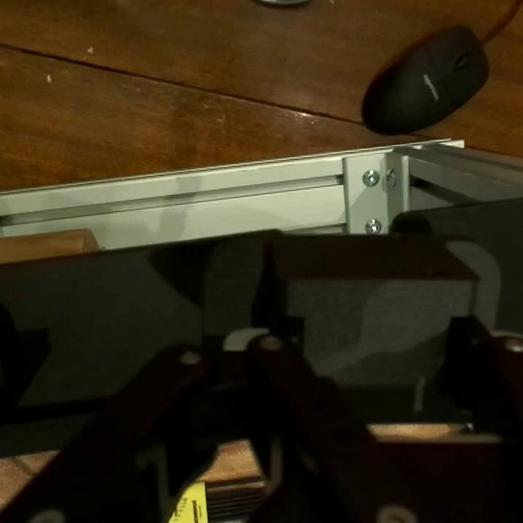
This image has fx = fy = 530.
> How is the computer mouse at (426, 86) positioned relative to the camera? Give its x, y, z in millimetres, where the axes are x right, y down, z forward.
(132, -141, 424)
